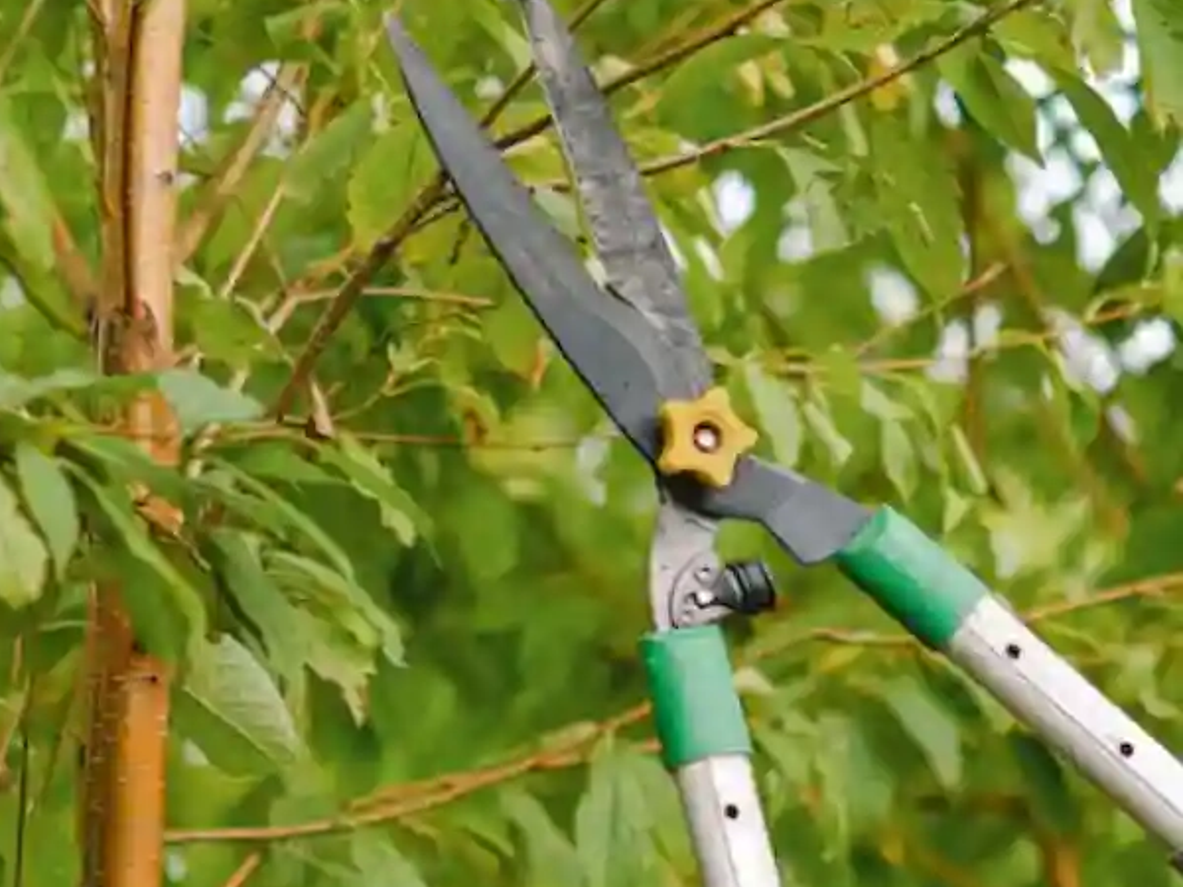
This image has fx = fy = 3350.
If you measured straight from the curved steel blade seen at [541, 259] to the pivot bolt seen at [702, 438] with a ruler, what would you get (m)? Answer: approximately 0.12 m
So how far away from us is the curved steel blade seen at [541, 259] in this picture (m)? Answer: approximately 1.60 m
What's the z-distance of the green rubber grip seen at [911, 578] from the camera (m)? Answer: approximately 1.58 m
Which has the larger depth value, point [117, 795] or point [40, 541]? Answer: point [117, 795]
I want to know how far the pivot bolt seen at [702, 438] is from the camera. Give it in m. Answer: approximately 1.59 m
